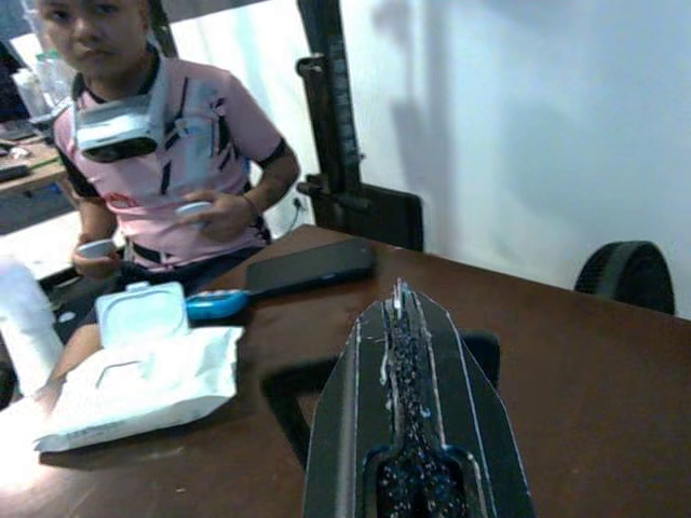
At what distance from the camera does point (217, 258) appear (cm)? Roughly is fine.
88 centimeters.
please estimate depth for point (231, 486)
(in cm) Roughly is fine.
31 centimeters.
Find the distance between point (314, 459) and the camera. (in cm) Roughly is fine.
7 centimeters.
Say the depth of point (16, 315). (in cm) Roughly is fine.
138 centimeters.
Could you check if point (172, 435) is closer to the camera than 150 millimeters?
No.
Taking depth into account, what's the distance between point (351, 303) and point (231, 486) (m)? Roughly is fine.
0.22 meters.
